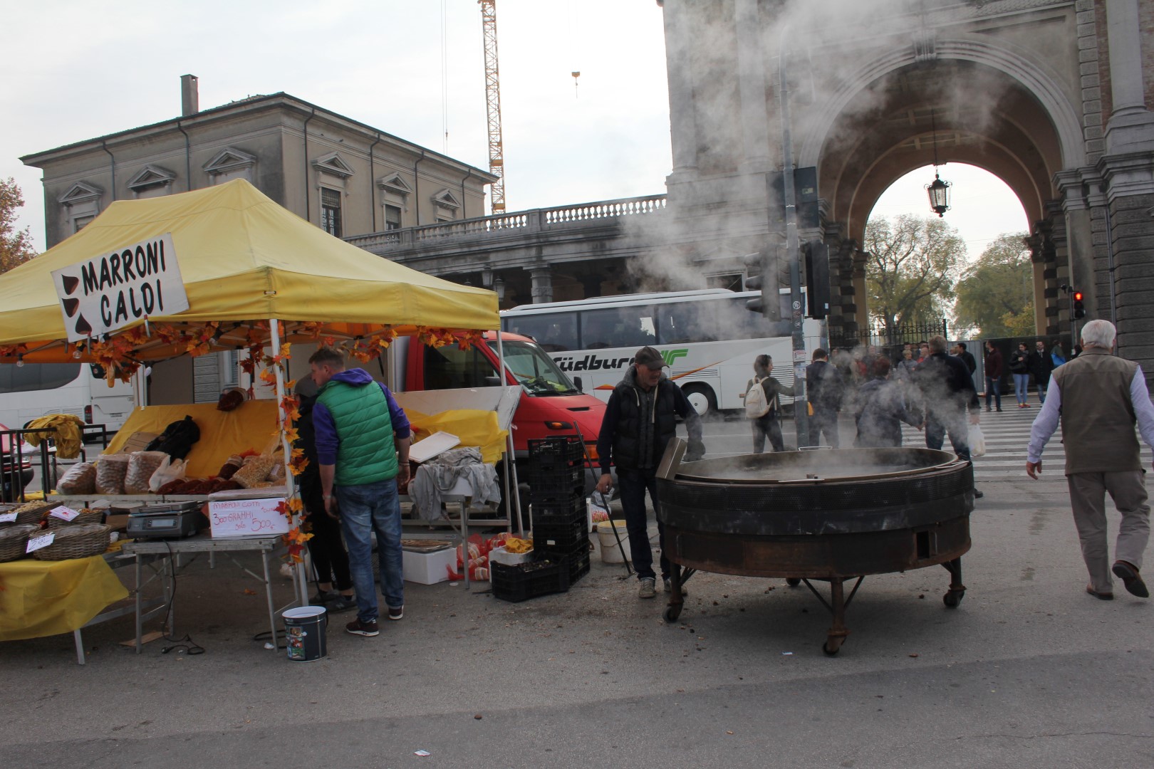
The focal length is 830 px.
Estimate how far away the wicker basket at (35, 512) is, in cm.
556.6
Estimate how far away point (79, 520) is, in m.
5.715
